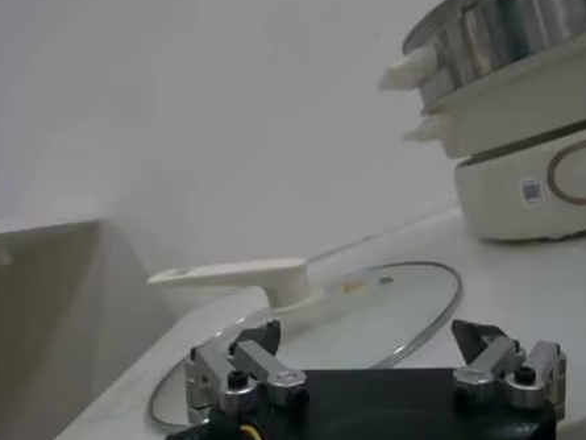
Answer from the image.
lid position in the image	(354,310)
viewer distance to the surface at (561,190)	322 millimetres
proximity winner the surface at (420,196) vs the surface at (314,353)	The surface at (314,353)
